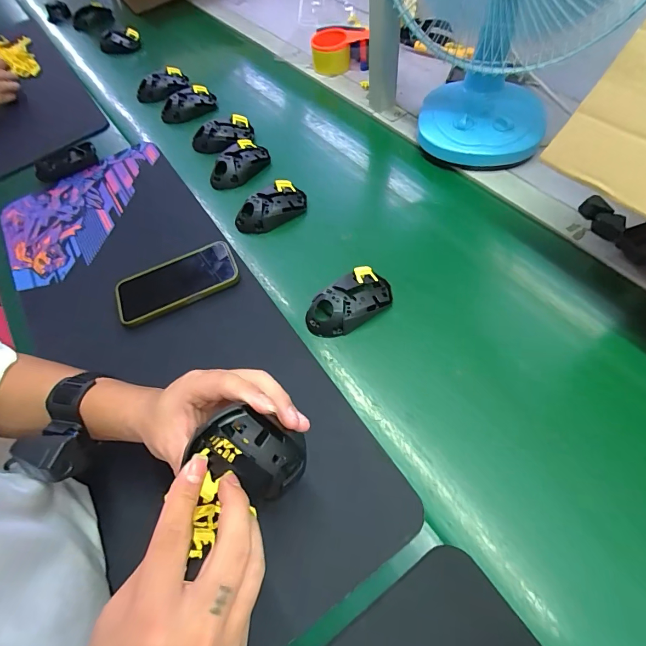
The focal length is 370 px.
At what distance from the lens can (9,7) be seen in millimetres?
1374

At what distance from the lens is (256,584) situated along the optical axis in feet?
0.670

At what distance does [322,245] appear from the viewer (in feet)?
2.259

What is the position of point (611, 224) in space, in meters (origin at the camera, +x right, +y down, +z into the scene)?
(0.390, -0.133, 0.498)

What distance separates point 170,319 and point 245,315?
104mm

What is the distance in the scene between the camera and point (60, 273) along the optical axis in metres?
0.560

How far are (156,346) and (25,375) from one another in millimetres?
164

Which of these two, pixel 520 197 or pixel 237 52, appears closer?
pixel 520 197

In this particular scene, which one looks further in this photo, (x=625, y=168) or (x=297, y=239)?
(x=297, y=239)

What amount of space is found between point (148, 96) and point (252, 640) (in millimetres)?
946

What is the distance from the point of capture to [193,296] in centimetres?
49.9

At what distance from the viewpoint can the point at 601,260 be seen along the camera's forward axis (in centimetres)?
49.9

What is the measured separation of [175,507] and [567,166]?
47.5 centimetres

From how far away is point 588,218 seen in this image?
521mm

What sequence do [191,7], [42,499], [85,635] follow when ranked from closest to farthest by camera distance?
[85,635], [42,499], [191,7]

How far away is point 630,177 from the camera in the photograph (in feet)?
1.161

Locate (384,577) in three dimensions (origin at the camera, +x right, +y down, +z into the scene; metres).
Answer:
(0.054, 0.226, 0.328)

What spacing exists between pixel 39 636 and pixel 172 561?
0.147m

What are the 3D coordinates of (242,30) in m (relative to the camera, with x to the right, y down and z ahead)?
(-0.201, -0.728, 0.916)

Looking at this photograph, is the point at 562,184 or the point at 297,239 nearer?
the point at 562,184

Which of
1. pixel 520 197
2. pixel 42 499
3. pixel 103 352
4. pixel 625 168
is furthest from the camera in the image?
pixel 520 197

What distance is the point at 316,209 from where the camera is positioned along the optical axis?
703 mm

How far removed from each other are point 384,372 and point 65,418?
418 mm
